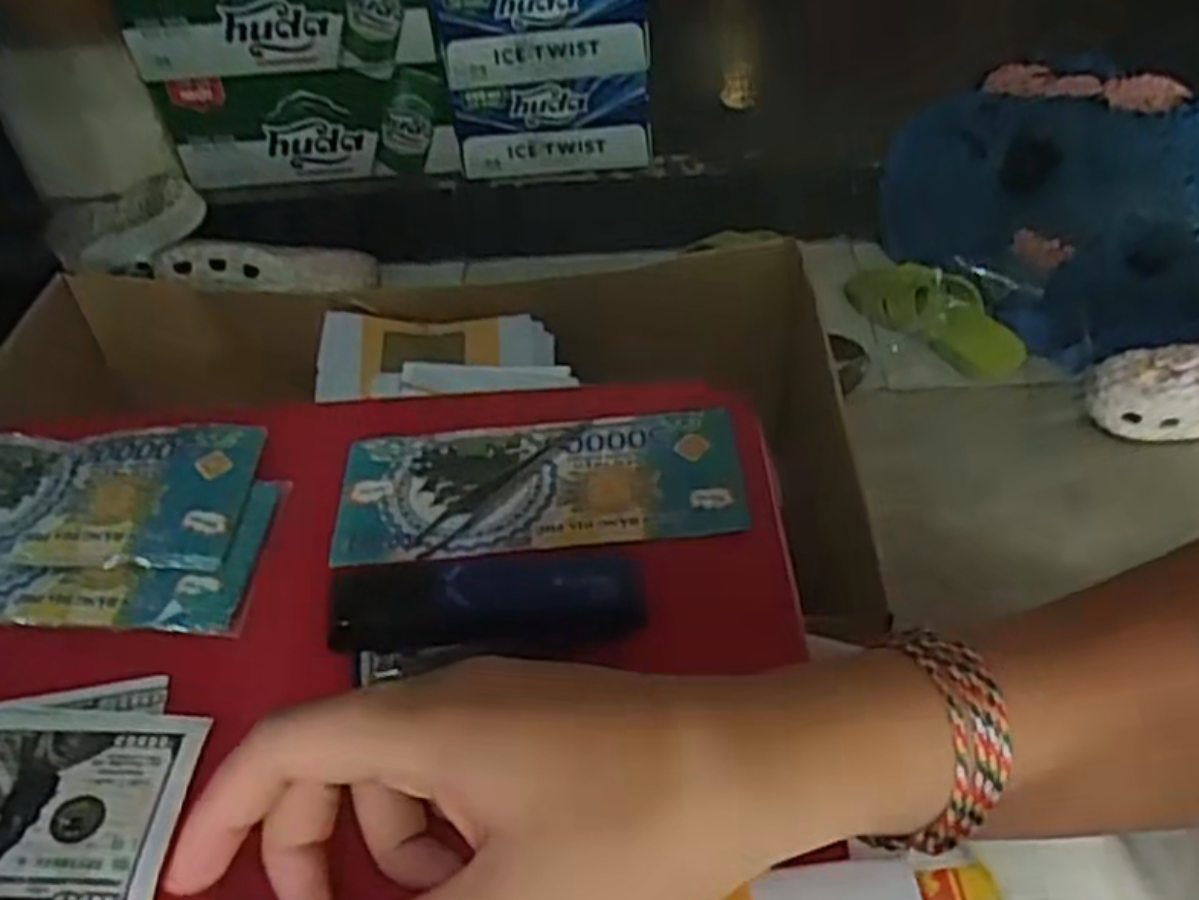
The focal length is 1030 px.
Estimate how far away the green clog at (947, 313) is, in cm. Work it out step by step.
Edges: (861, 269), (1025, 361)
Real size ≈ 21.6 cm
Size in pixels = √((1025 - 861)² + (361 - 269)²) = 188 px
Distance from the camera = focal length · real size / size in pixels = 1030 · 21.6 / 188 = 118.3 cm
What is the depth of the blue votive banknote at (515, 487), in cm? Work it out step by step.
Edges: (338, 505), (742, 469)
Real size ≈ 14.8 cm
Size in pixels = √((742 - 338)² + (505 - 469)²) = 406 px
Distance from the camera = focal length · real size / size in pixels = 1030 · 14.8 / 406 = 37.5 cm
